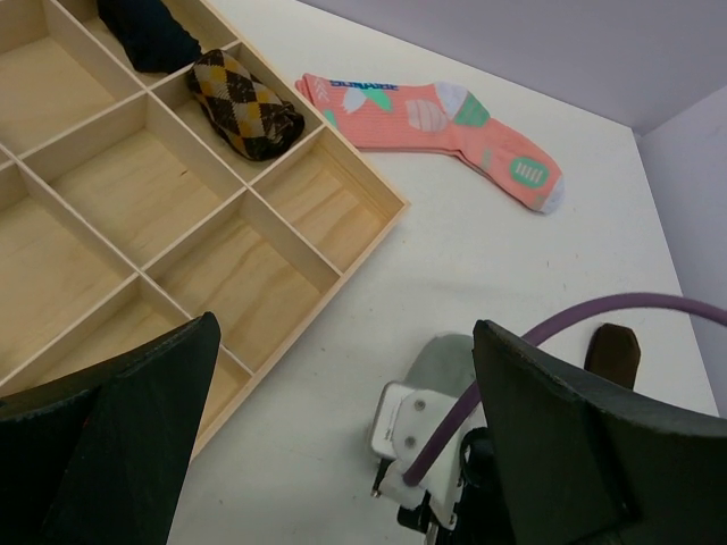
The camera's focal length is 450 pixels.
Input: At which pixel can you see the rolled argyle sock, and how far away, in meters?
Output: column 244, row 105, 0.377 meters
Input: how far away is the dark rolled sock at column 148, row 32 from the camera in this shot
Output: 0.379 meters
